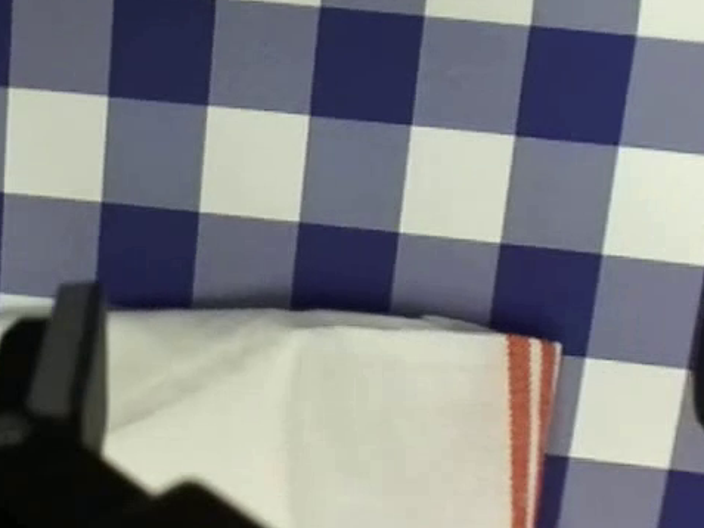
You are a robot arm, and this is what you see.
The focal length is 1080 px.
Query: Depth estimate for the surface at <328, 379>, please. Tell me briefly.
Result: Roughly 46.6 cm from the viewpoint.
Query: What's the z-distance of the surface at <515, 410> from the camera? Tell me briefly.
Result: Looks like 46.6 cm.
Query: Depth to the surface at <596, 291>, please. Answer in a sentence.
Result: It's roughly 46.6 cm from the lens.
Query: Compute the depth of the surface at <256, 87> in camera coordinates. Answer in a sentence.
Result: The depth is 43.8 cm.
Query: Distance of the surface at <601, 179> from the lens? Tell me briefly.
Result: Depth: 45.5 cm.
